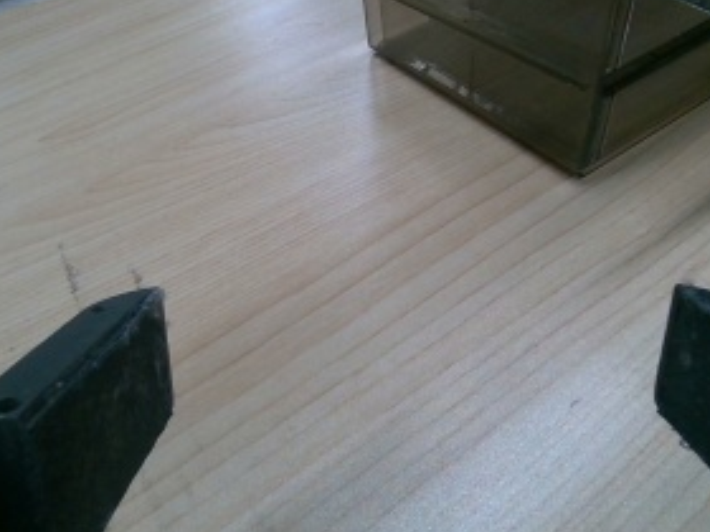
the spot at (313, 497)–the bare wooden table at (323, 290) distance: 6.7 centimeters
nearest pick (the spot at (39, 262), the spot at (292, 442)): the spot at (292, 442)
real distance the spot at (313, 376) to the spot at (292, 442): 2.0 centimeters
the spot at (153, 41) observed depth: 31.4 centimeters
